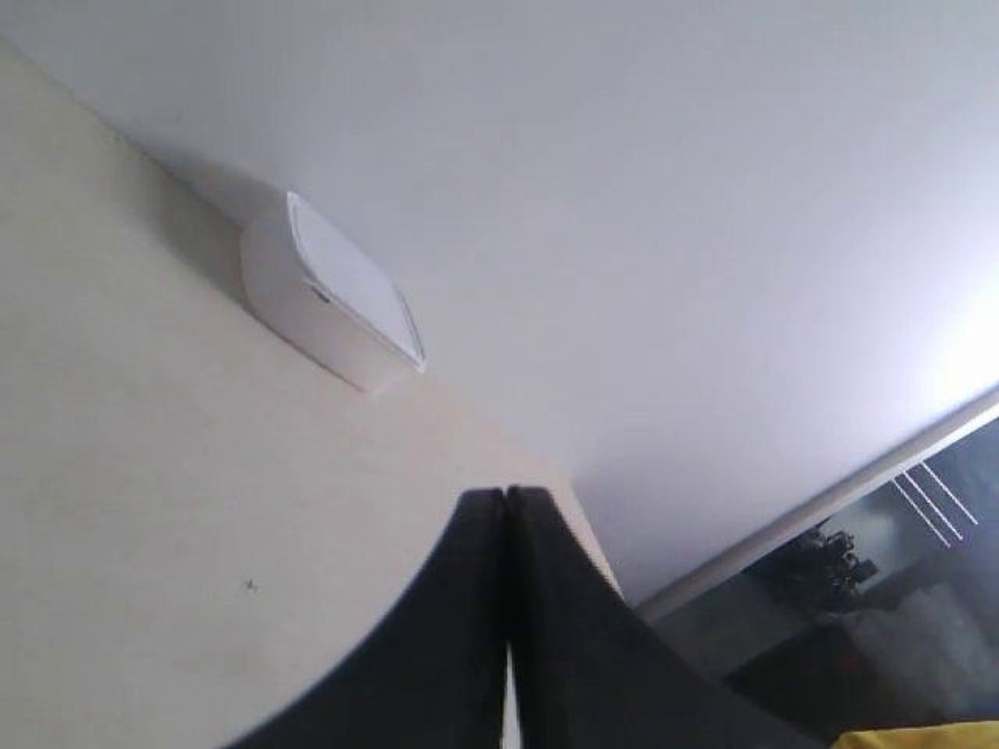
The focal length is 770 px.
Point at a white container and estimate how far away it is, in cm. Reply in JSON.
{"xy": [317, 292], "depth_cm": 63.6}
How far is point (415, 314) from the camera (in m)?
0.861
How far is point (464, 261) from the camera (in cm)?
82.6
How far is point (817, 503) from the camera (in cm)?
130.4
